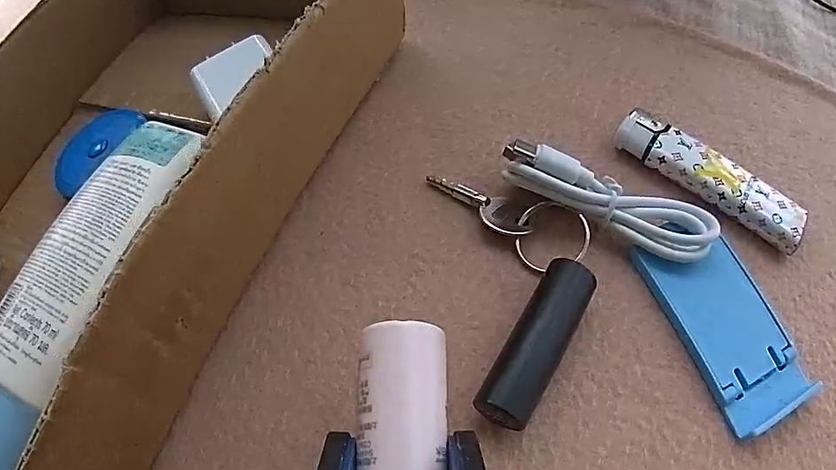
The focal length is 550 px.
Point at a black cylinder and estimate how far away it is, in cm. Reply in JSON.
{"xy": [536, 346], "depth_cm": 14.7}
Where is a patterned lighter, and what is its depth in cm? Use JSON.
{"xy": [663, 147], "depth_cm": 17.7}
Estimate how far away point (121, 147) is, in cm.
17.8
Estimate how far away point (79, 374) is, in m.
0.106
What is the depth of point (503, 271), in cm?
17.4
